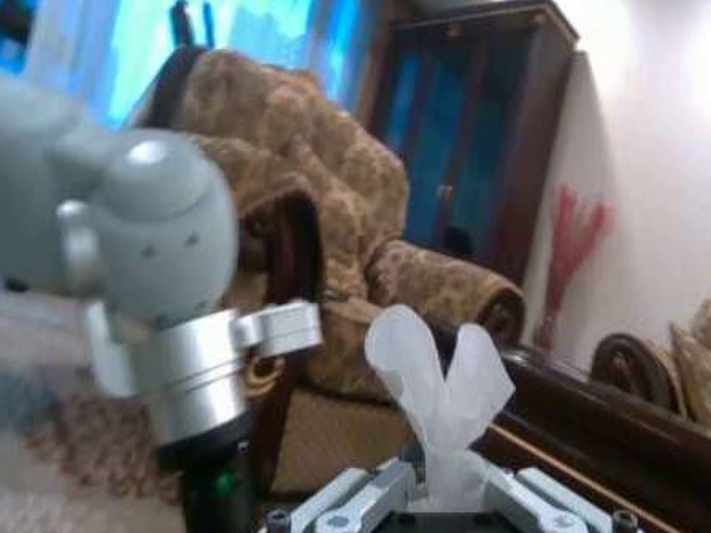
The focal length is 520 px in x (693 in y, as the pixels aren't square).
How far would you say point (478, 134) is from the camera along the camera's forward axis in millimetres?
3318

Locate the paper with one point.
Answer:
[438,381]

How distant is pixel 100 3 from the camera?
333.5cm

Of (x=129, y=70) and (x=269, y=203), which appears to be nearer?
(x=269, y=203)

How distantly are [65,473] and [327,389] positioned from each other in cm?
61.1

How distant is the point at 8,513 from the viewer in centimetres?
102.3

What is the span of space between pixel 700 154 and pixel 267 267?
95.25 inches

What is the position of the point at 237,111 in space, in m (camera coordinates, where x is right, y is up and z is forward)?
(-0.387, 0.389, 1.780)

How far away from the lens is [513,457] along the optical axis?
0.833m

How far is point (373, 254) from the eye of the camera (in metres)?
2.127

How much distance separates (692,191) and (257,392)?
2420 millimetres

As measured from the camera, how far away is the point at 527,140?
308.0 centimetres

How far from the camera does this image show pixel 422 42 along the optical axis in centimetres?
386.7

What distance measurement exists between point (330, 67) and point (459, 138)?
1245 millimetres

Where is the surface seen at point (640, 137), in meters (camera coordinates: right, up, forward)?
(1.632, 0.558, 2.791)

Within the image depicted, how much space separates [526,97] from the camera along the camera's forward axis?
3020mm

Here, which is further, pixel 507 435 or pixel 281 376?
pixel 281 376

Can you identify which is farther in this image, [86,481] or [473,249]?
[473,249]
